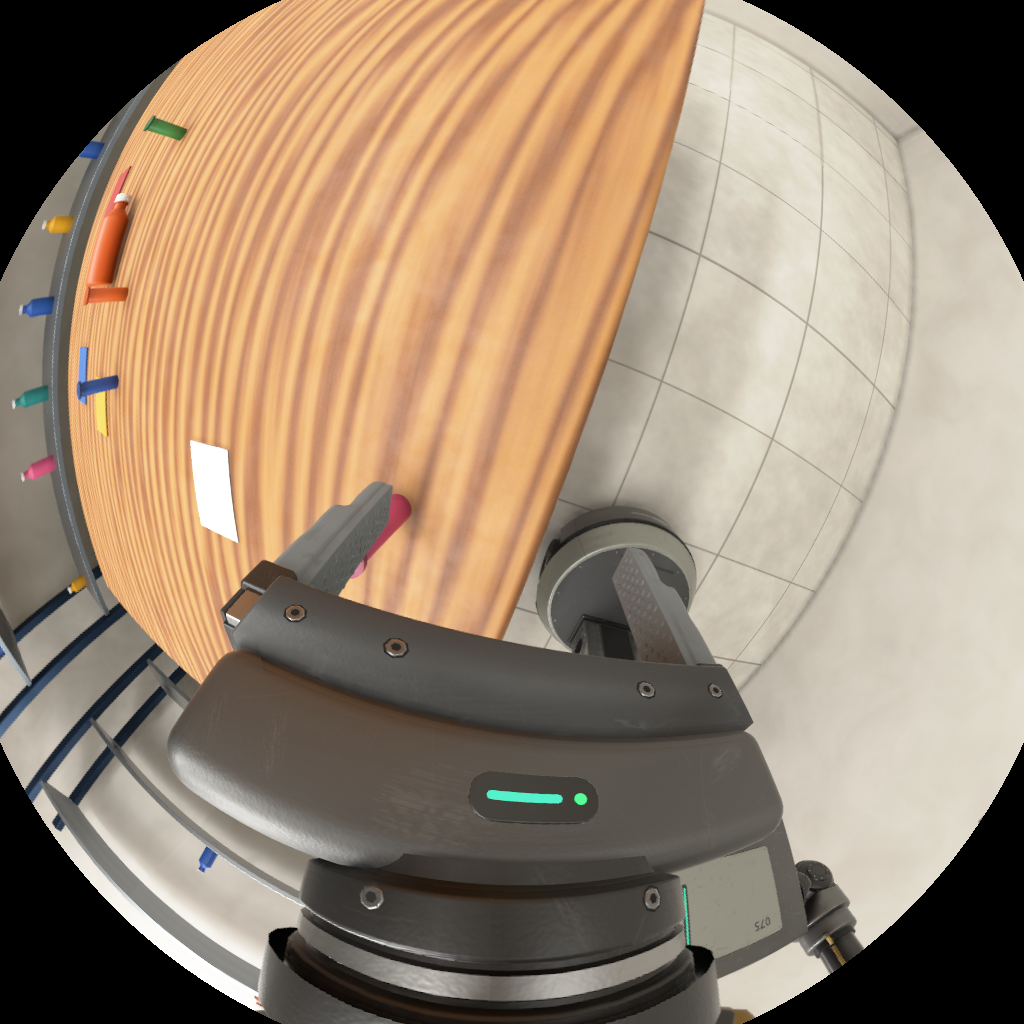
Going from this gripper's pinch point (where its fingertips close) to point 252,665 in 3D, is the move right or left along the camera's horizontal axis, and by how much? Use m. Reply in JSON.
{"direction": "left", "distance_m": 0.040}

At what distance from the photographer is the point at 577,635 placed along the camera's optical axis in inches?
40.47

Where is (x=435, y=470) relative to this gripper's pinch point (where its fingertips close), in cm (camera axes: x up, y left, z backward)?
(4.4, 6.0, -11.2)

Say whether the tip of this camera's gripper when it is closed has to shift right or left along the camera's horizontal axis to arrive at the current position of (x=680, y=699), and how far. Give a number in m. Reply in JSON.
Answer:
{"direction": "right", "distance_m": 0.037}

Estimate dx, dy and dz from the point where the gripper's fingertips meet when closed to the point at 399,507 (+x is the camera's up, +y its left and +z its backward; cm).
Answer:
(1.4, 8.9, -10.8)

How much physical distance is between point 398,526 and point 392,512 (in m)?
0.01

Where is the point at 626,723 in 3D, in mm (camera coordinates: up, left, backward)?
(-39, -21, -51)

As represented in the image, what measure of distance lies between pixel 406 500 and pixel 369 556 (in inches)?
2.92

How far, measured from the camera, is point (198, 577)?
0.38 meters

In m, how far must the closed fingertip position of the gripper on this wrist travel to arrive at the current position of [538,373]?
0.14

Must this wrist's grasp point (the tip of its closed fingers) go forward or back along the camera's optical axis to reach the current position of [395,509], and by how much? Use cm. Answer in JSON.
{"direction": "forward", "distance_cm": 10.2}

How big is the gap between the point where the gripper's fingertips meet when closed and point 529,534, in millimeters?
124

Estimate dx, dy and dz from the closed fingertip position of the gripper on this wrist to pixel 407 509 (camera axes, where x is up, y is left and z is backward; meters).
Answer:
(0.013, 0.085, -0.119)

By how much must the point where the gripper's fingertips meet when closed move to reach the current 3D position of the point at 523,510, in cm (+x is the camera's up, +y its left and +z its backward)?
(1.2, -1.0, -11.6)

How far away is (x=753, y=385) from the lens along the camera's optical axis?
0.92 meters

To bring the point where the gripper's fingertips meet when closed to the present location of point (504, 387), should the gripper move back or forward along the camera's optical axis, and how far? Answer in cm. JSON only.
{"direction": "forward", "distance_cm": 8.2}

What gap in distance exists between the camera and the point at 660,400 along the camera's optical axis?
995 mm

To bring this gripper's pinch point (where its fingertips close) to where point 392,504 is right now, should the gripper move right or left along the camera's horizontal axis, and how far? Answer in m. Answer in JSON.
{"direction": "left", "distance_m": 0.093}

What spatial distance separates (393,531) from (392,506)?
20 millimetres

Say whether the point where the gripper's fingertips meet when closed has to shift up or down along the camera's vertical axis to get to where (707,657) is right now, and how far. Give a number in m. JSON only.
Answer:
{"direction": "down", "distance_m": 0.037}
